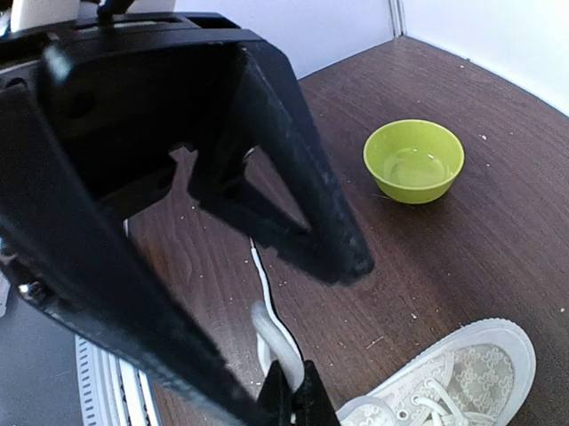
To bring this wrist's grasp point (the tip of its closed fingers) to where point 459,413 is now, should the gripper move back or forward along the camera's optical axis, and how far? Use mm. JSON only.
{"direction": "forward", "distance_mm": 59}

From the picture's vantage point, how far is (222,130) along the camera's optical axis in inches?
3.88

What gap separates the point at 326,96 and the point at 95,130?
49.8 centimetres

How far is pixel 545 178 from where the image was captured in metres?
0.28

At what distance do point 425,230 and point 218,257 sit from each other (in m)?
0.25

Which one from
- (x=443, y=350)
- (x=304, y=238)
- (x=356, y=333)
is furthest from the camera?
(x=356, y=333)

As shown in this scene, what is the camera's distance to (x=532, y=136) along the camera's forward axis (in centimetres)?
32.6

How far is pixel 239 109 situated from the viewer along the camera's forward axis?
91 millimetres

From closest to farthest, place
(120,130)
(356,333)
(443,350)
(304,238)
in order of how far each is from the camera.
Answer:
(120,130), (304,238), (443,350), (356,333)

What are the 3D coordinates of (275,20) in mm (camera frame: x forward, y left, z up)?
(519, 28, 380)

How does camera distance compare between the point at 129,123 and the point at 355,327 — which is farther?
the point at 355,327

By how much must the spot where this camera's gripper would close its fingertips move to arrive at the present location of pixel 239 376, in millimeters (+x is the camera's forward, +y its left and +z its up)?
(174, 51, -110)

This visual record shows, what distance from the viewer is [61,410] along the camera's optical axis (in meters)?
0.27

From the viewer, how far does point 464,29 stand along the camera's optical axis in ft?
1.53

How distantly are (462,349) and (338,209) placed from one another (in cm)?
18.4

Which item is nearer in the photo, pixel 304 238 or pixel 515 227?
pixel 304 238

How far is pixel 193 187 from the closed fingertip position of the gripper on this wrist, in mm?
82

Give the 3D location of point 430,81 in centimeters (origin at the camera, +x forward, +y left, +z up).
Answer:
(46.0, -25.1, 23.1)

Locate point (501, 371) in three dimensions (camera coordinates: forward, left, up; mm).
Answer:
(161, -156, -117)

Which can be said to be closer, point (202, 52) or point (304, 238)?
point (202, 52)

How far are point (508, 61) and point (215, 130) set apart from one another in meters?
0.59

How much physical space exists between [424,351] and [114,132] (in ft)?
0.82

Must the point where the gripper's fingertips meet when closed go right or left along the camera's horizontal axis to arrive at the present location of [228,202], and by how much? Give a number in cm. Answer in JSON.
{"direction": "left", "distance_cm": 2.5}

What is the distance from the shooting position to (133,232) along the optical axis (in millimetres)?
449

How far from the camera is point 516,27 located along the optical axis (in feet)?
1.15

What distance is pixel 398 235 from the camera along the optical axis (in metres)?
0.31

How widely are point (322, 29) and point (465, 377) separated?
25.68 inches
